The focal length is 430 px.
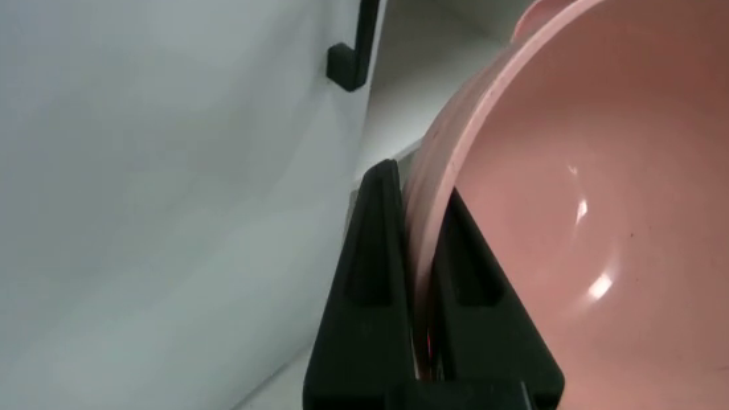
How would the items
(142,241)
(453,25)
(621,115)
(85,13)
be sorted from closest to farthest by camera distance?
(85,13)
(621,115)
(142,241)
(453,25)

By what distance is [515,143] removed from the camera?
155 millimetres

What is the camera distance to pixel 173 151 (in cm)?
18.2

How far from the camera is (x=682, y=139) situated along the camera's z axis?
155 millimetres

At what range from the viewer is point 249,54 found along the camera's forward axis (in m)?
0.177

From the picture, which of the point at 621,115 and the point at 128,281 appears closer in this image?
the point at 621,115

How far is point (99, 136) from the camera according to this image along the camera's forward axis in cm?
15.2

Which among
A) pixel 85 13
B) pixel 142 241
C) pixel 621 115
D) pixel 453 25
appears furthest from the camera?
pixel 453 25

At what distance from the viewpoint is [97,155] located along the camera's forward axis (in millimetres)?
156

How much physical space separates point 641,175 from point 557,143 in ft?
0.122

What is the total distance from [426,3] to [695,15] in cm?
60.3

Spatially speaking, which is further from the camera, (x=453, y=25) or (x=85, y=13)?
(x=453, y=25)

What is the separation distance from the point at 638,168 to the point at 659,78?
3.7cm

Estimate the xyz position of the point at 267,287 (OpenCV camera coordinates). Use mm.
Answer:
(-78, 68, 358)

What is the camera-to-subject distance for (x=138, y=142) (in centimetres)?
16.5

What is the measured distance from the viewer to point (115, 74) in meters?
0.141

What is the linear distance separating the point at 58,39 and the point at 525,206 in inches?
6.35

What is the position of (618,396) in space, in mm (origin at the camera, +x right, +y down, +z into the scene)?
(99, 74, 165)

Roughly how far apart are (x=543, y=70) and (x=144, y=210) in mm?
169

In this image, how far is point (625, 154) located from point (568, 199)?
2.6cm

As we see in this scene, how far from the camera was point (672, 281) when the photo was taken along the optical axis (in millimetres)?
171

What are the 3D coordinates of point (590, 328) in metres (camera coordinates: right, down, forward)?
(0.093, 0.051, 0.176)

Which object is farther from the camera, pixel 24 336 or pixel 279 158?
pixel 279 158
